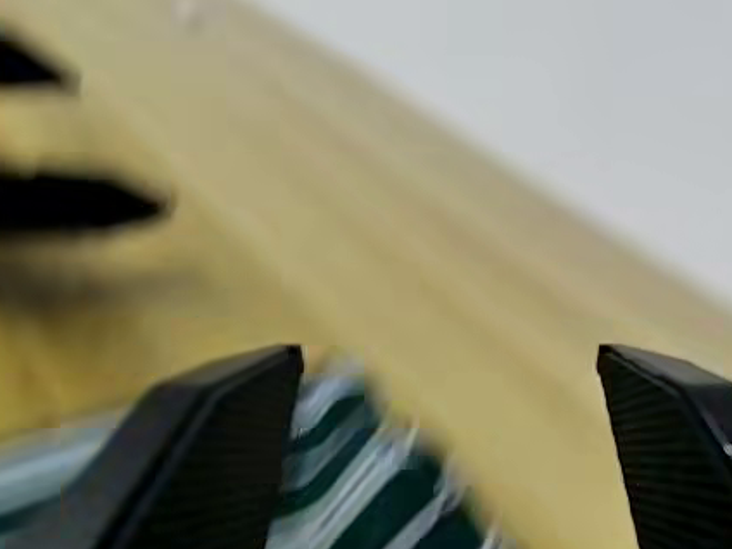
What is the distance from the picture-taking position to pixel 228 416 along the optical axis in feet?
0.234

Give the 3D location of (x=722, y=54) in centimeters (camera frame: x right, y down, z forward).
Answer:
(31.9, -19.7, 46.9)

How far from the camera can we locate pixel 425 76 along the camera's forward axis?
65.4 cm

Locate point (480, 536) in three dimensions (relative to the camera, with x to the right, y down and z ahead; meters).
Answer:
(0.044, 0.100, 0.190)

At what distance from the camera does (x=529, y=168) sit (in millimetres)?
596

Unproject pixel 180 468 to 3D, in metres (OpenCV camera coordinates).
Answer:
(-0.021, 0.023, 0.060)

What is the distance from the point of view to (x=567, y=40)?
21.70 inches

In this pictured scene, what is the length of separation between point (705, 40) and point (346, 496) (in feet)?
1.701

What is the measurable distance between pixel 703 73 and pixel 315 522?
523 millimetres

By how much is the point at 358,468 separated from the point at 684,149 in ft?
1.558

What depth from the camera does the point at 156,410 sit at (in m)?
0.068

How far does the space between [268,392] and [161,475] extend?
2.7cm

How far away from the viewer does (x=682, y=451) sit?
2.53 inches

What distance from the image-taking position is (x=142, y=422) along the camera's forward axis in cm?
6.6

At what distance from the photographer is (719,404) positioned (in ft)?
0.208

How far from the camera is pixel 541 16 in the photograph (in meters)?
0.563
